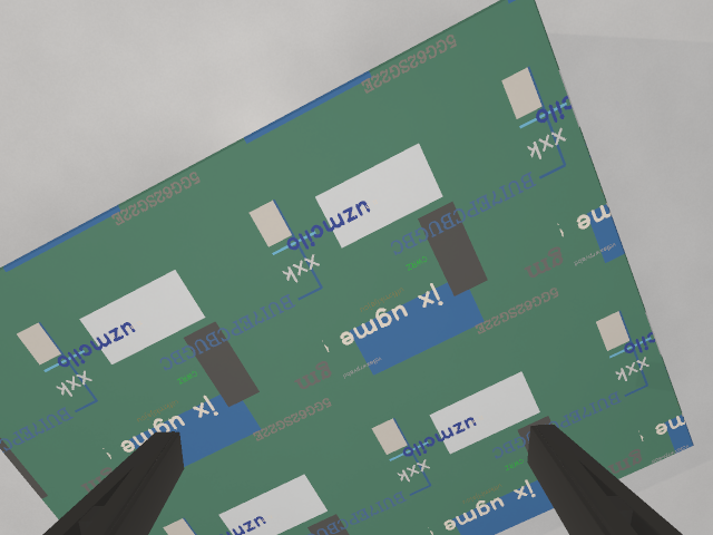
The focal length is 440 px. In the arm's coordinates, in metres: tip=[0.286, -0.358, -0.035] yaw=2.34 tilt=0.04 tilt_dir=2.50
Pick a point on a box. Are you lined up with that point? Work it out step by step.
Box: pixel (350, 311)
Going straight down, the gripper lands at: (347, 329)
Gap right in the image ≈ 0.002 m
Gap up in the image ≈ 0.006 m
Image right, in the arm's axes = (cos(yaw), sin(yaw)) = (cos(2.34), sin(2.34)) = (-0.696, 0.718)
Image up, in the arm's axes = (-sin(yaw), cos(yaw)) = (-0.718, -0.696)
Move = gap right · image right + gap up · image up = 0.002 · (-0.696, 0.718) + 0.006 · (-0.718, -0.696) = (-0.006, -0.003) m
New position = tip + move = (0.286, -0.358) + (-0.006, -0.003) = (0.280, -0.361) m
Length of the move = √((-0.006)² + (-0.003)²) = 0.007 m
Lined up (within 0.02 m)? 0.007 < 0.02, so yes
